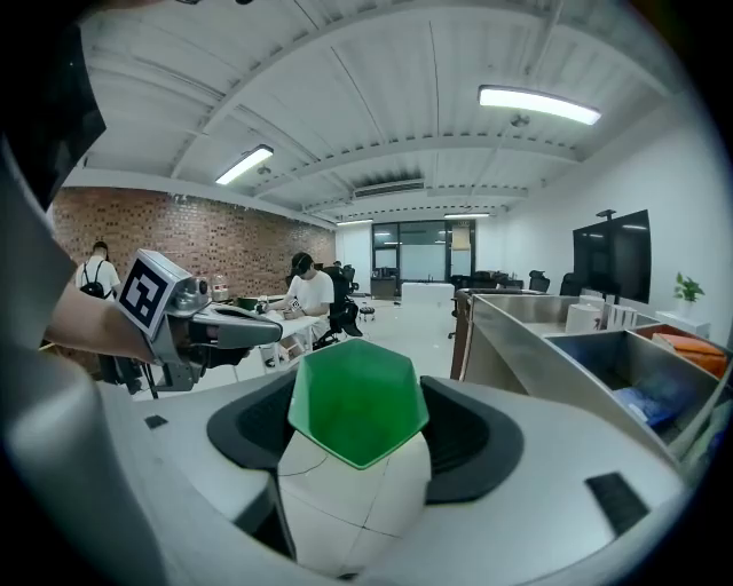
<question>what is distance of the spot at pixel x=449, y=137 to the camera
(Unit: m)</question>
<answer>Around 1.68 meters.</answer>
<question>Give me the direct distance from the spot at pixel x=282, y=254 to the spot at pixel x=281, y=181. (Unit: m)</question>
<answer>About 1.78 meters, straight-line.</answer>
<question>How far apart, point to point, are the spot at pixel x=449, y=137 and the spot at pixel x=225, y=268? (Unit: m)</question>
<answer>My estimate is 4.11 meters.</answer>
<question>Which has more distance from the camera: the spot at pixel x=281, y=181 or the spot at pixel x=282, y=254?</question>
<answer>The spot at pixel x=282, y=254.</answer>
